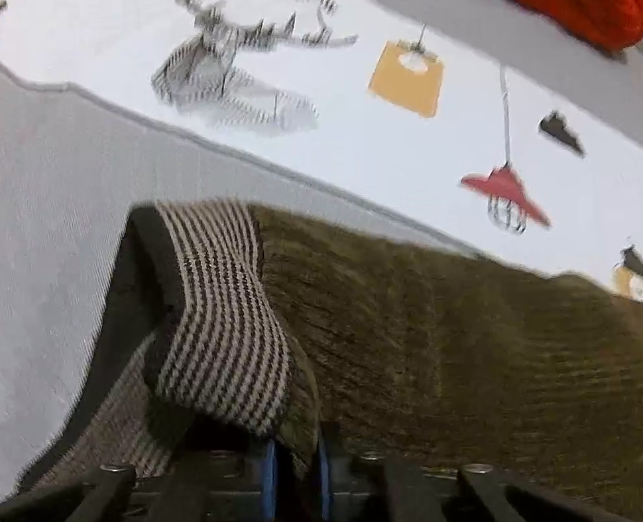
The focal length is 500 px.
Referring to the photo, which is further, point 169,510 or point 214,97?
point 214,97

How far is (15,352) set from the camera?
0.620 feet

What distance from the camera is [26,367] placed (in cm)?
18.6

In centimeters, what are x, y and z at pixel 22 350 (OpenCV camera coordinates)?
(-13.4, 3.7, 19.0)

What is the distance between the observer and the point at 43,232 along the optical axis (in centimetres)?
22.9

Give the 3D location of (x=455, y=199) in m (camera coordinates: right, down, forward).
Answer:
(0.093, -0.044, 0.337)

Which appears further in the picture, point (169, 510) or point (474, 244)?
point (474, 244)

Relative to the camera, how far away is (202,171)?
0.934 feet

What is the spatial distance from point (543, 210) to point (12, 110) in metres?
0.397

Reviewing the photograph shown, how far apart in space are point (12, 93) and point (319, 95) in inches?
9.00

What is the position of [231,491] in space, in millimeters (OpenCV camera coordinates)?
(-18, 45, 89)

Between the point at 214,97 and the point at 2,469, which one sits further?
the point at 214,97

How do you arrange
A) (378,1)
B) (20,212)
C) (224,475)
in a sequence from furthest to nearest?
(378,1), (20,212), (224,475)

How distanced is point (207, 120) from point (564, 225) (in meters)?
0.280

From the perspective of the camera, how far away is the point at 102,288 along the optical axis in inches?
8.65

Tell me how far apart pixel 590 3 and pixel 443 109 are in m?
0.521

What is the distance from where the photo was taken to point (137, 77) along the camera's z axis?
325 millimetres

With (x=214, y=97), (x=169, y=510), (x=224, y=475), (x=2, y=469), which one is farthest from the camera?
(x=214, y=97)

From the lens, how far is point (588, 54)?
0.677 meters

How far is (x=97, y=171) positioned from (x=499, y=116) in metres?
0.350

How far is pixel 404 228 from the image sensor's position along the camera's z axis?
30.6 centimetres

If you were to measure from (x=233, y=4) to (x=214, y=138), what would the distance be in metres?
0.213

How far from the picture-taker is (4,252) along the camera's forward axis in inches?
8.53
